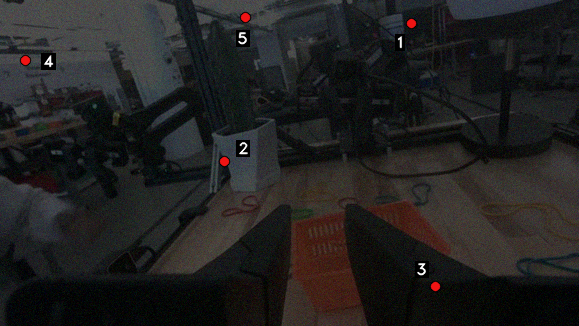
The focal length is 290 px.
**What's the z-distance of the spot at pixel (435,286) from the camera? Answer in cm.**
Maybe 5.2 centimetres.

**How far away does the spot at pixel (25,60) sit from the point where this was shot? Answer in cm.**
405.6 centimetres, roughly.

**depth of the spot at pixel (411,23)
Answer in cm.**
362.5 centimetres or so.

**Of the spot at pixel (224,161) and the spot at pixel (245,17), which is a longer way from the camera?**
The spot at pixel (245,17) is further away.

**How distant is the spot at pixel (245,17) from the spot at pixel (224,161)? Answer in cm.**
The distance is about 409.2 centimetres.

